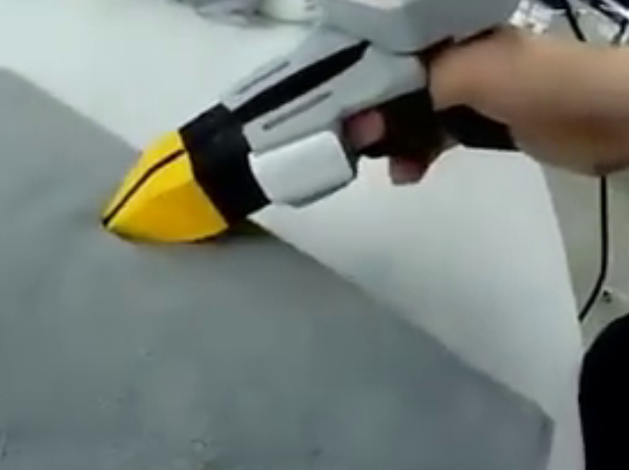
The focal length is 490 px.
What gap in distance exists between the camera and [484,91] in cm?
16.3

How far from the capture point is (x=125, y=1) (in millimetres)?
573

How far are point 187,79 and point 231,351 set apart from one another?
0.935ft

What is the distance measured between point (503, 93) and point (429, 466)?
0.127 meters

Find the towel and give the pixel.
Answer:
(74, 326)

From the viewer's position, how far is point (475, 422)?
0.528 feet

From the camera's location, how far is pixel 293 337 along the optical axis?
162 millimetres

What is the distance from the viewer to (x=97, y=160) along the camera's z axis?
0.701 feet

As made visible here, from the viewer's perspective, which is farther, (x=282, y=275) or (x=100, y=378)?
(x=282, y=275)

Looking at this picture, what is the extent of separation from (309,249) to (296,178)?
74 millimetres

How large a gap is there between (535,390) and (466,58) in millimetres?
152

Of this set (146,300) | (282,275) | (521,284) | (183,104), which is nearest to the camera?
(146,300)

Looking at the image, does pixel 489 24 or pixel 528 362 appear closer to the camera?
pixel 489 24

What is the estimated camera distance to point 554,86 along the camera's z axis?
157mm

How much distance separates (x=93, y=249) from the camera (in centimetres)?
16.5

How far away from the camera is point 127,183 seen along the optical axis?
0.186m

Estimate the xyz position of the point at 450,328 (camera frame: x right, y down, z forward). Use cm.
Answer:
(6.6, 4.2, 22.4)

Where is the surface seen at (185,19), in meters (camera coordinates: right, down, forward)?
(-0.147, -0.271, 0.551)
